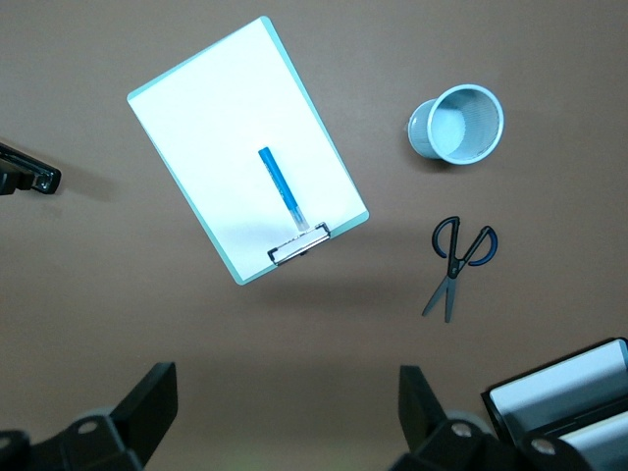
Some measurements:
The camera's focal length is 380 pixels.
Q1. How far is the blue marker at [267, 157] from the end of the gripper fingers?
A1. approx. 40.2 centimeters

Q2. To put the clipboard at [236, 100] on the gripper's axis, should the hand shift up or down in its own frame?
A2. up

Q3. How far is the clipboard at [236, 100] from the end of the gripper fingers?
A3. approx. 44.6 centimeters

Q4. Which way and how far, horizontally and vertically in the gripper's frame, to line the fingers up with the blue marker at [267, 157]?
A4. 5.3 centimeters left and 12.7 centimeters up

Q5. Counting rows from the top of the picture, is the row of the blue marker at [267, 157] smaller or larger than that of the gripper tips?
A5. smaller

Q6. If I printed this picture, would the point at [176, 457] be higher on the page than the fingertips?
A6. no

